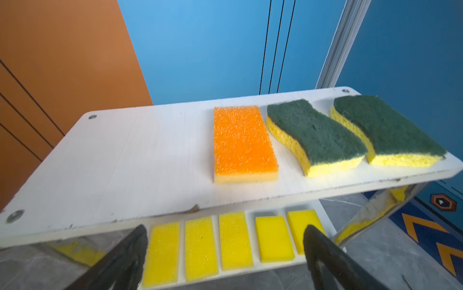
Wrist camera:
1. A curtain drawn across the picture starting from the right side would cover which first, the orange-topped rectangular foam sponge @ column 245, row 159 or the green-topped sponge @ column 328, row 150?
the green-topped sponge
2. If a laser pointer held at the green-topped sponge @ column 328, row 150 put its dot on the orange-topped rectangular foam sponge @ column 245, row 159, in which direction across the image was it shining, right or left?
left
